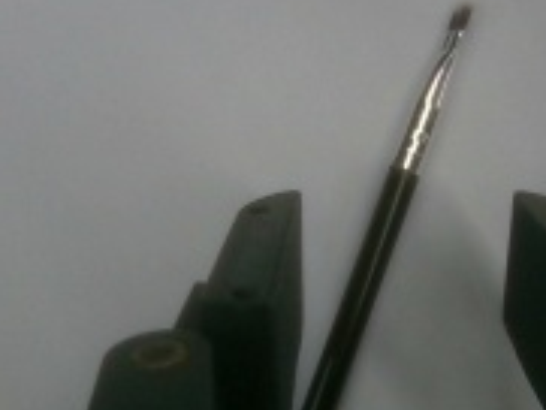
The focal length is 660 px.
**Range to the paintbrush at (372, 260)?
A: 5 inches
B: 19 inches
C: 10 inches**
A

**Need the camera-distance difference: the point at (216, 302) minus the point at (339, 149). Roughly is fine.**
-2 inches

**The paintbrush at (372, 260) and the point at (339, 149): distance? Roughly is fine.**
1 inch

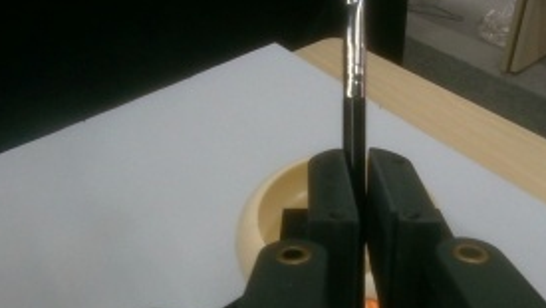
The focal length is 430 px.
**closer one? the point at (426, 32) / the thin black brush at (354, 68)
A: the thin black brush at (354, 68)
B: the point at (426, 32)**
A

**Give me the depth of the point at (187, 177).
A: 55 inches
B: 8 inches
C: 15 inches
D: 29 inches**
C

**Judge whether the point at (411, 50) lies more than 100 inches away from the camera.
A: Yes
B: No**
B

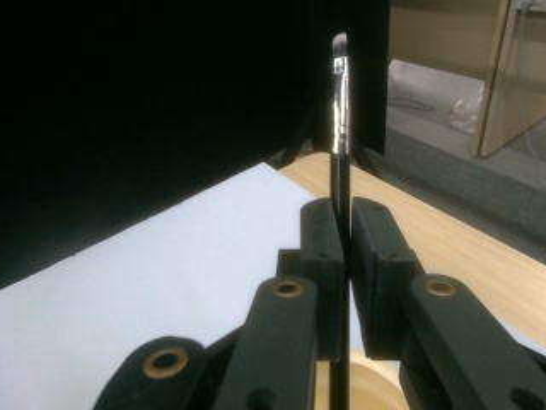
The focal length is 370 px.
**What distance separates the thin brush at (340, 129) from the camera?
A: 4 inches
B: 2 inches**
A

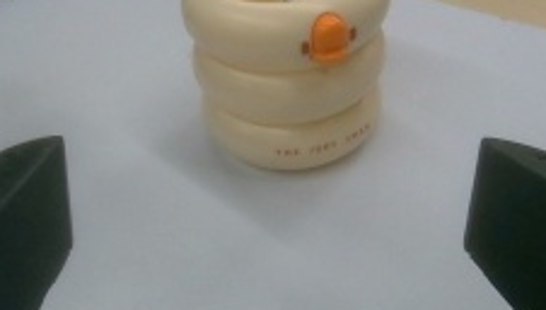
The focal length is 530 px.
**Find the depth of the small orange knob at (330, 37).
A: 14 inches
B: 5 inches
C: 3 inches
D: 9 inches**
D

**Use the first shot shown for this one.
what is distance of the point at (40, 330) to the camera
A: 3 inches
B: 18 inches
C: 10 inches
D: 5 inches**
D

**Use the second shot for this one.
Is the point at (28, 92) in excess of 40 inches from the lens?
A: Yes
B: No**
B

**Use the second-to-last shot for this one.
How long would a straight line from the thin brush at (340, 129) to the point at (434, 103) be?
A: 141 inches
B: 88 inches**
B

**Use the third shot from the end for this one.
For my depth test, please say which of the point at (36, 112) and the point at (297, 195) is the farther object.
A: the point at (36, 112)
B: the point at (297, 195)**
A

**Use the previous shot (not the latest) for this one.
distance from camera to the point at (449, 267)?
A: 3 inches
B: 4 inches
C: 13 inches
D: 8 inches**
C

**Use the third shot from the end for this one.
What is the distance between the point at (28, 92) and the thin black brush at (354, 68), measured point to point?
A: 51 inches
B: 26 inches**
B

